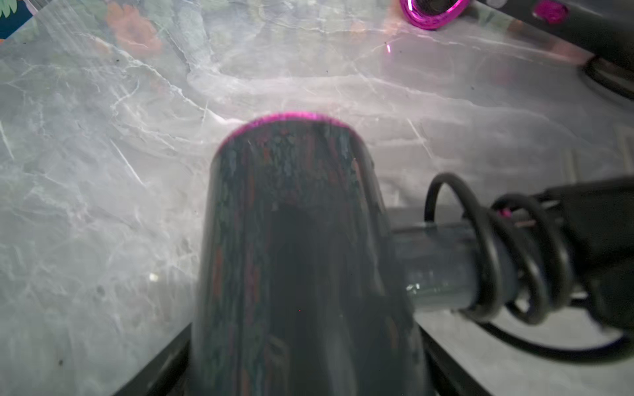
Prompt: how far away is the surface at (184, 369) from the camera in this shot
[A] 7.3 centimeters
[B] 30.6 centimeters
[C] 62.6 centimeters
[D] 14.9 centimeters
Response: A

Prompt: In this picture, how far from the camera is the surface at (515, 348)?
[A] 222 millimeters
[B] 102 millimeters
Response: B

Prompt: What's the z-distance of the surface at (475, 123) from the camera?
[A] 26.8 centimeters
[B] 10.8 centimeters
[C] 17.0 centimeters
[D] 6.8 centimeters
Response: C

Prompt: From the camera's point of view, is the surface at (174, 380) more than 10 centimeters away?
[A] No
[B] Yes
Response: A

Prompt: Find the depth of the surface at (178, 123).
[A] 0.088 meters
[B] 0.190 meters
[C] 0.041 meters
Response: B

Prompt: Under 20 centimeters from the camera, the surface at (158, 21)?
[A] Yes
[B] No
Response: B

